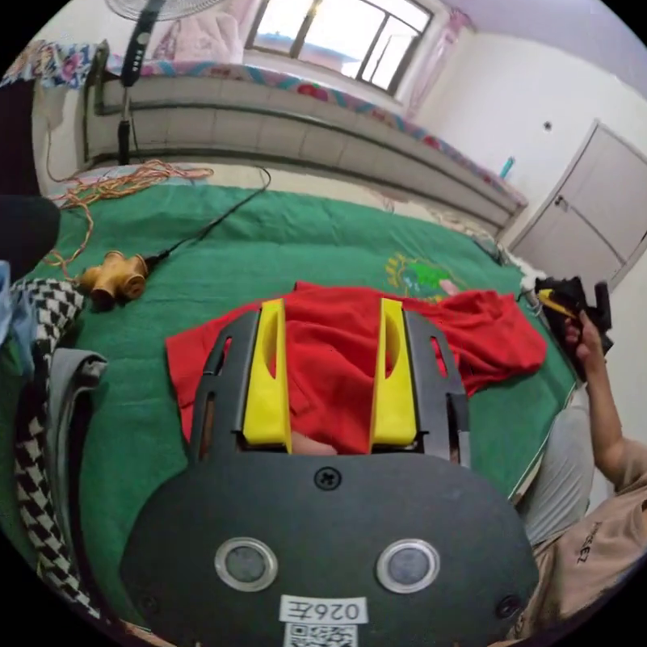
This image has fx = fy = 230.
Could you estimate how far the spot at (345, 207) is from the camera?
51.1 cm.
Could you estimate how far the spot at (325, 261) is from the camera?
38.5 cm.
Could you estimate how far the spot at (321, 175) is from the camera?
100.6 cm.
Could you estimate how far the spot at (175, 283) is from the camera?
26.6 cm.
